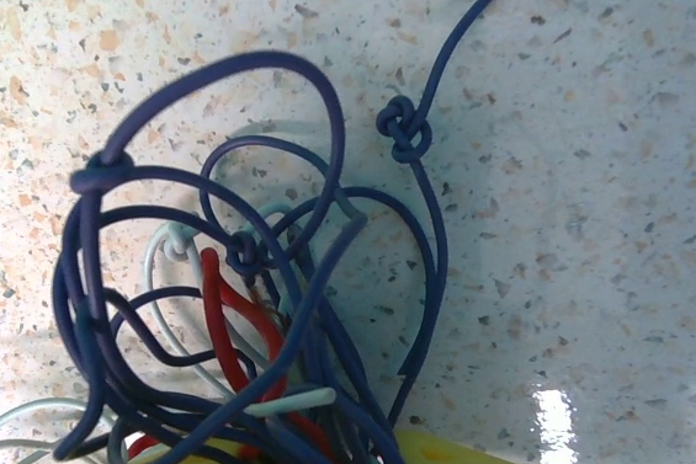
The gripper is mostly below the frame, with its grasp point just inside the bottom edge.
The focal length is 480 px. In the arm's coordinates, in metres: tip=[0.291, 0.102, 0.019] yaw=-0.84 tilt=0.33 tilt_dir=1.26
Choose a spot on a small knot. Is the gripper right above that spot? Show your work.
Small knot: pixel (404, 128)
Spot straight below the gripper: (318, 453)
Error right in the image ≈ 0.015 m
Error up in the image ≈ 0.062 m
Image right, in the arm's axes = (cos(yaw), sin(yaw)) = (cos(-0.84), sin(-0.84)) = (0.667, -0.745)
Image up, in the arm's axes = (-sin(yaw), cos(yaw)) = (0.745, 0.667)
Move = error right * image right + error up * image up = 0.015 * (0.667, -0.745) + 0.062 * (0.745, 0.667) = (0.056, 0.030) m
Target = tip + move = (0.291, 0.102) + (0.056, 0.030) = (0.347, 0.132) m
Distance to move = sqrt(0.056^2 + 0.030^2) = 0.064 m
Lined up (within 0.02 m)? 0.064 >= 0.02, so no
